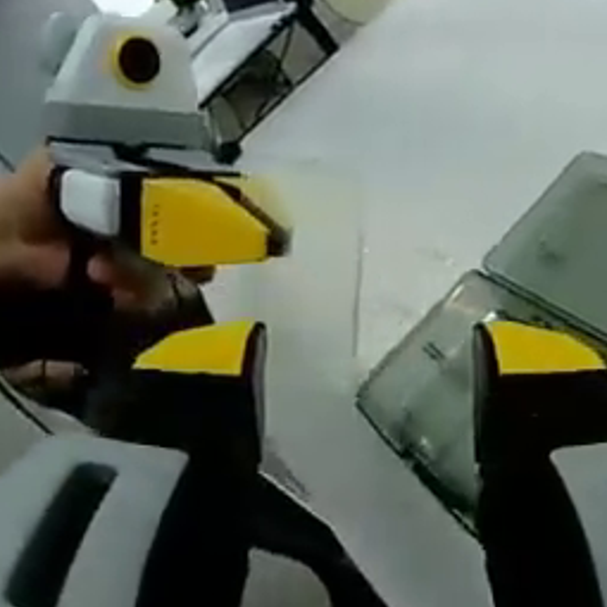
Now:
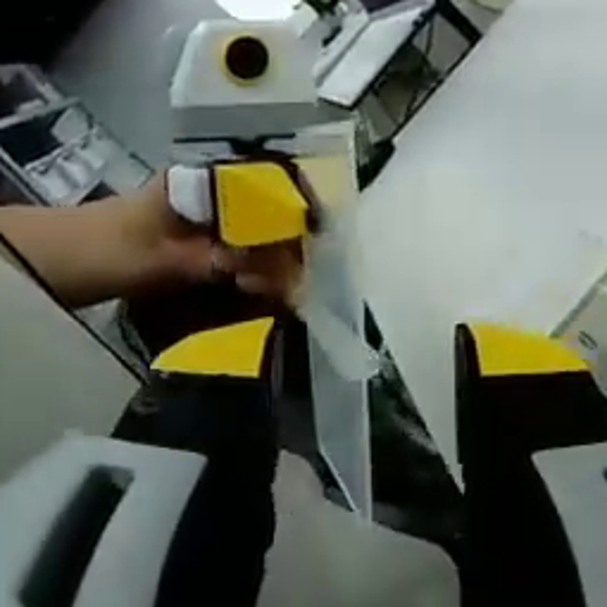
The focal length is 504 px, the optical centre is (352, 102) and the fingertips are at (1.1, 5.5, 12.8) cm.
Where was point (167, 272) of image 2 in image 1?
[10, 273]
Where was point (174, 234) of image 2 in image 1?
[32, 235]
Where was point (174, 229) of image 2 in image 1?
[37, 231]
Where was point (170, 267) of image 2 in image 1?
[13, 268]
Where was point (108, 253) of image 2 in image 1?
out of view
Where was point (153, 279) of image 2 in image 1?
out of view
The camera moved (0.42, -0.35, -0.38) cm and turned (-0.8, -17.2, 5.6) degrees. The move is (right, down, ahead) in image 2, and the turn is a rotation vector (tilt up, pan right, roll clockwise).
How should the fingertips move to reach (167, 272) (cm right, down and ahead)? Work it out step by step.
In image 1: (10, 273)
Lens distortion: too large to triangulate
Estimated depth ≈ 29.8 cm
Right of the camera ≈ -12.0 cm
Down from the camera ≈ 11.1 cm
From the fingertips = (right, down, depth) - fingertips = (-12.0, 11.1, 29.8) - (1.1, 5.5, 12.8) = (-13.1, 5.6, 17.0) cm
Between the fingers? no
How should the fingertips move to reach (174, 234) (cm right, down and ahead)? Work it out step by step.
In image 1: (32, 235)
Lens distortion: too large to triangulate
Estimated depth ≈ 29.1 cm
Right of the camera ≈ -11.0 cm
Down from the camera ≈ 8.2 cm
From the fingertips = (right, down, depth) - fingertips = (-11.0, 8.2, 29.1) - (1.1, 5.5, 12.8) = (-12.1, 2.7, 16.3) cm
Between the fingers? no
